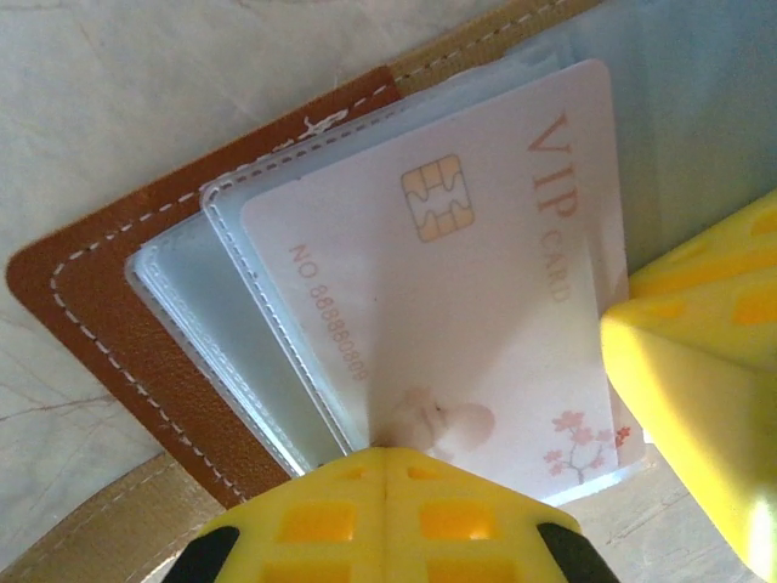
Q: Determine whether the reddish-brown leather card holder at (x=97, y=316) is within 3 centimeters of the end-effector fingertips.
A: No
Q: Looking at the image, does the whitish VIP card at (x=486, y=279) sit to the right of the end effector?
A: Yes
